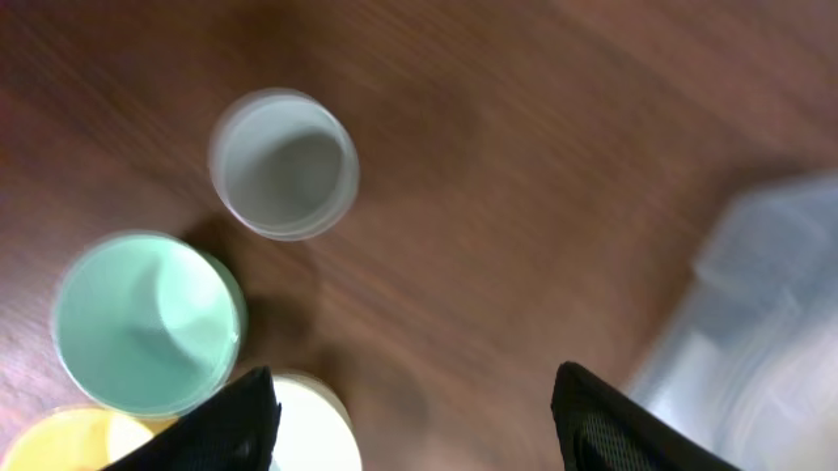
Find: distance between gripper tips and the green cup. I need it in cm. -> 30.5 centimeters.
